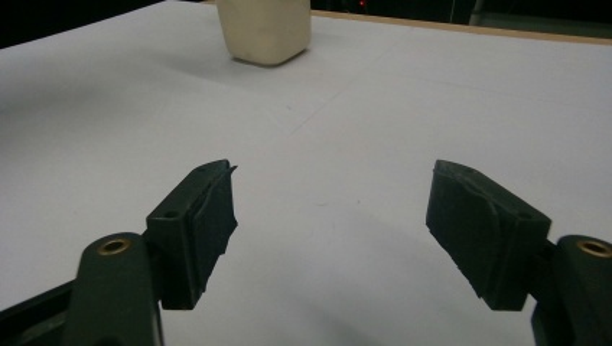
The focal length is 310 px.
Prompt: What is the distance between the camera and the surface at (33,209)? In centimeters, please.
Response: 19.5

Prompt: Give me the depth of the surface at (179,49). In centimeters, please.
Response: 39.9

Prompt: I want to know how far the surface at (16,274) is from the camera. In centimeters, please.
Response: 16.0

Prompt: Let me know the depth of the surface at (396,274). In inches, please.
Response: 5.7

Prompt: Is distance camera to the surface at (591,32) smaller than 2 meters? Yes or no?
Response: Yes.

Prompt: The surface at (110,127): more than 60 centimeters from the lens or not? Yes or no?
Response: No.

